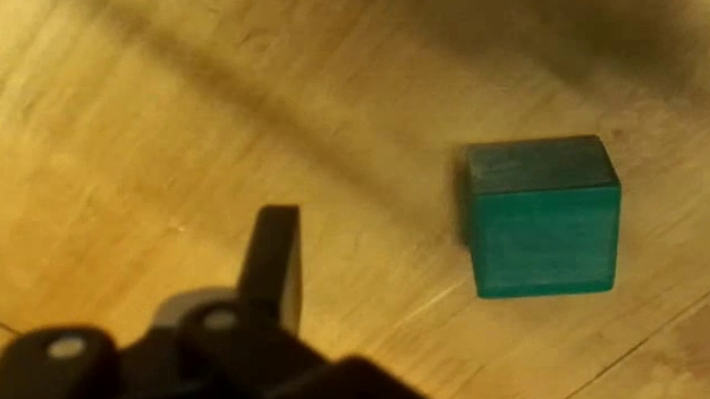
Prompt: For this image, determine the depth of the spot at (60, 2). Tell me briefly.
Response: About 24.7 centimeters from the camera.

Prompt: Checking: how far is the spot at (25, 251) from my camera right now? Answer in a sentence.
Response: I'd estimate 29.3 centimeters.

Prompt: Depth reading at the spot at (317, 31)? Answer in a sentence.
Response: That's 24.7 centimeters.

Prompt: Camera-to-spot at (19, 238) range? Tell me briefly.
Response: About 29.0 centimeters.

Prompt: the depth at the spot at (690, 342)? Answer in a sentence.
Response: It's 30.2 centimeters away.

